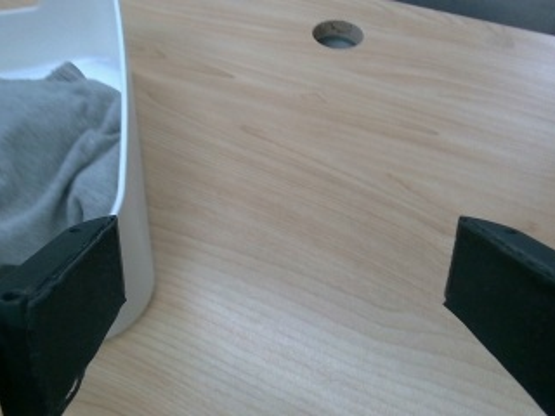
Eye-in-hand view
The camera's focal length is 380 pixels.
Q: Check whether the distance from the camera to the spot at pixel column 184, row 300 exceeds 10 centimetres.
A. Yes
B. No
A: A
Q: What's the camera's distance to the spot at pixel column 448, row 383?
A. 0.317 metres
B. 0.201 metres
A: B
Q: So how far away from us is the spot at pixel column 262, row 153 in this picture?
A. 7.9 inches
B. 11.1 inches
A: B
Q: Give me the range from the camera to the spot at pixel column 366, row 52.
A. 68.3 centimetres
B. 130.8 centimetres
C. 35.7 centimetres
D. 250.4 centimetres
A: C
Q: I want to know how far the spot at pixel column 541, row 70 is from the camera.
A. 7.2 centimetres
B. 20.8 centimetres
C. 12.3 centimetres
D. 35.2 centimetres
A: D
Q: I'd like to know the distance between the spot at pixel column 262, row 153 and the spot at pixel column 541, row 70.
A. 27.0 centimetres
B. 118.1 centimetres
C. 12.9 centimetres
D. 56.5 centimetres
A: A
